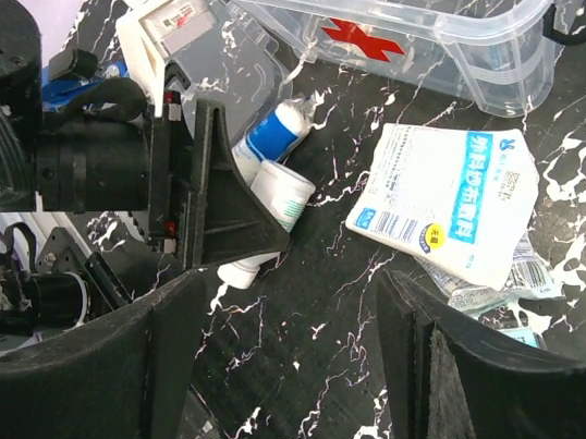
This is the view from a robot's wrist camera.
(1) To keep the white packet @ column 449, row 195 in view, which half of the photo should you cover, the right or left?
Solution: Left.
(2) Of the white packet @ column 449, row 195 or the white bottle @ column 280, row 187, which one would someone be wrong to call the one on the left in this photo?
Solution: The white packet.
